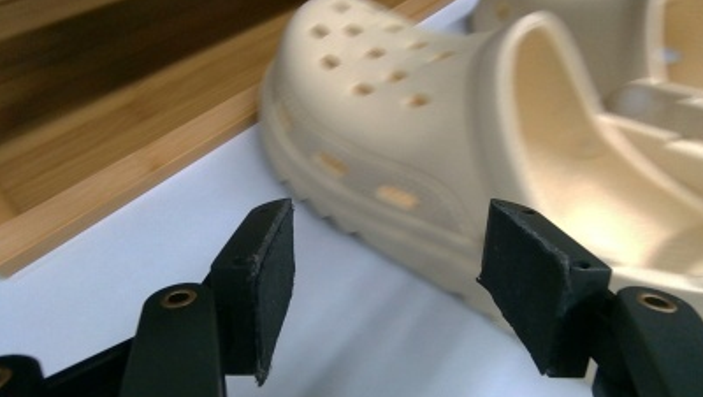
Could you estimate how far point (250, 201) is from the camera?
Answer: 8.2 inches
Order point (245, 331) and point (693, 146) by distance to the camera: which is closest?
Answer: point (245, 331)
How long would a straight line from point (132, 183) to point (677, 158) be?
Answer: 10.4 inches
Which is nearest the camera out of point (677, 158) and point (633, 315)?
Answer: point (633, 315)
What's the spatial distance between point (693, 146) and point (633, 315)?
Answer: 6.4 inches
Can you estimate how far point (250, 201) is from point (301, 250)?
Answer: 1.6 inches
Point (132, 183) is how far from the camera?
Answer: 7.8 inches
